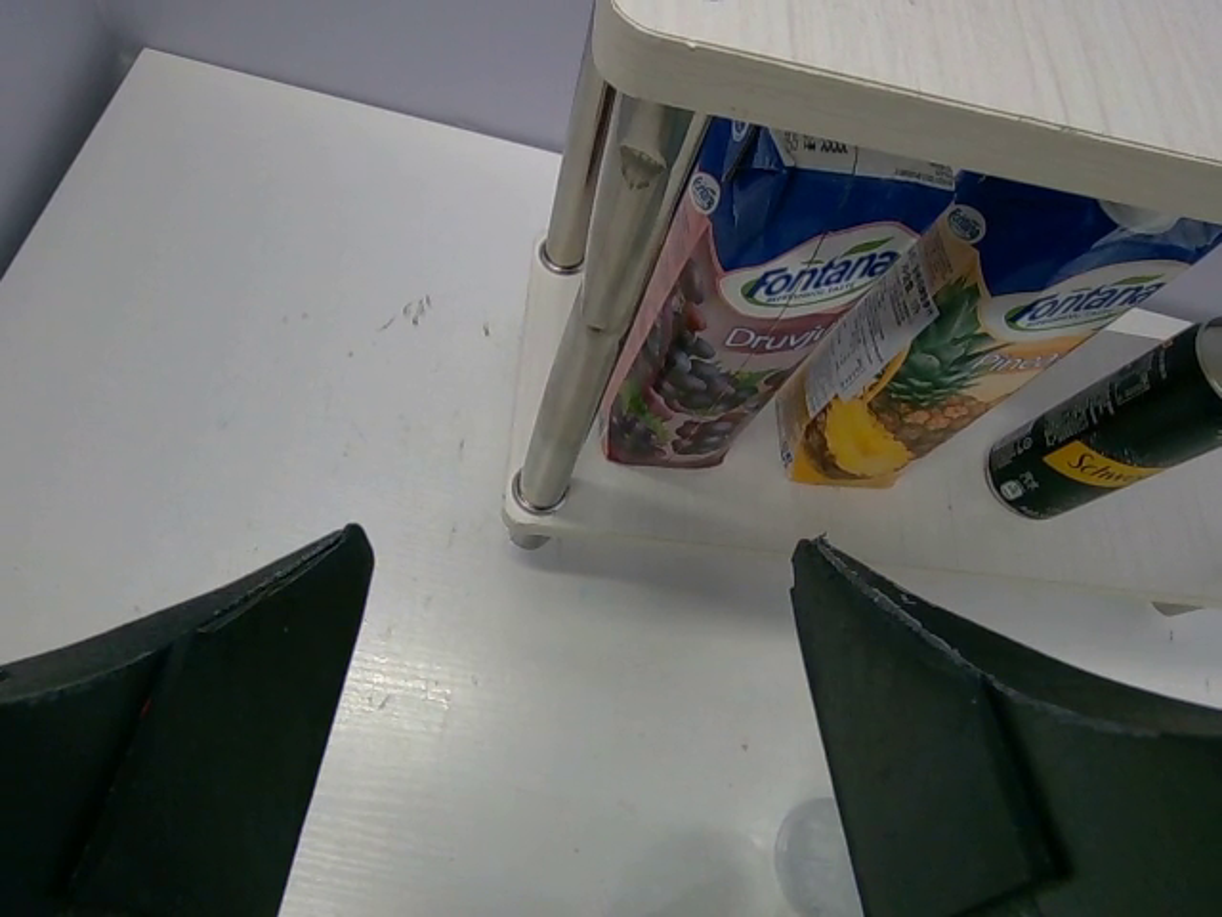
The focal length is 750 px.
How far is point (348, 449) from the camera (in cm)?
46.0
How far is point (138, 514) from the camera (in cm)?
41.9
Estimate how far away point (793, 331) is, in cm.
28.1
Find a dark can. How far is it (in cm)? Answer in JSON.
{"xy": [1148, 419], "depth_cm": 35.9}
